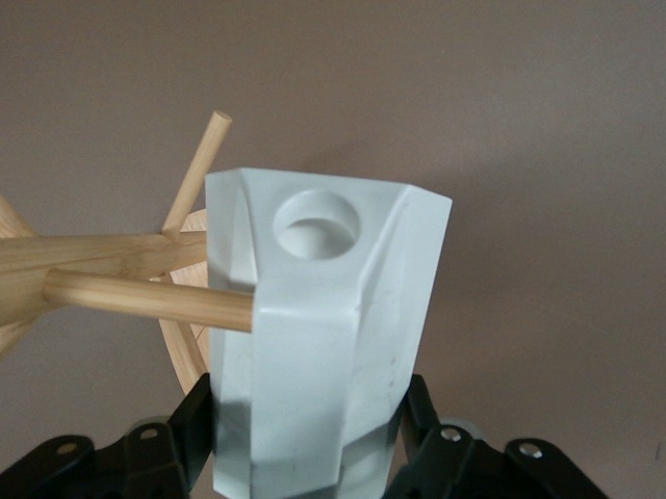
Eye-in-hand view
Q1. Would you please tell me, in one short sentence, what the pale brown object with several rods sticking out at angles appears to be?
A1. It appears to be a wooden rack or stand with pegs.

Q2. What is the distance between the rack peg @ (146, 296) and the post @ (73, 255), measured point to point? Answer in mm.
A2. about 44 mm

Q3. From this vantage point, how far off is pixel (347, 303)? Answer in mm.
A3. about 95 mm

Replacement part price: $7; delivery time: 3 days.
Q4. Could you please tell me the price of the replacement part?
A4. It is $7.

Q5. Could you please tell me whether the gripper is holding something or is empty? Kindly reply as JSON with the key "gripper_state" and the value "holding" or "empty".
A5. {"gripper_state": "holding"}

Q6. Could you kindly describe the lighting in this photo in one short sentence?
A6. The lighting is soft and rather dim, with gentle shadows on the plain background.

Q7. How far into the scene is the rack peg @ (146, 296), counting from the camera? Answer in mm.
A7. about 105 mm

